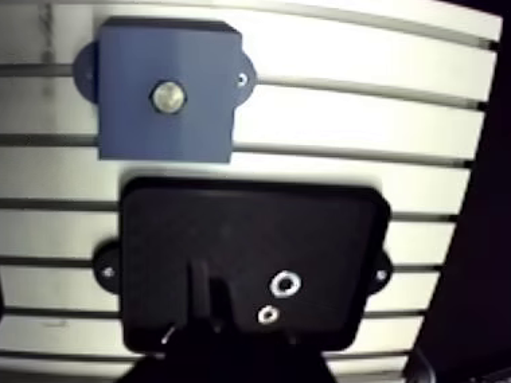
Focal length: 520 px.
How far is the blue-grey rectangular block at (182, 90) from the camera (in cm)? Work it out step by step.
True size ≈ 7.4 cm
Edge pixels: (98, 87), (237, 93)
Size in the image = √((237 - 98)² + (93 - 87)²) = 139 px
Distance from the camera = focal length · true size / size in the image = 520 · 7.4 / 139 = 27.7 cm
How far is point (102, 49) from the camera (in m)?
0.254
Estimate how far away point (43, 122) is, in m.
0.340
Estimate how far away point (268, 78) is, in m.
0.340
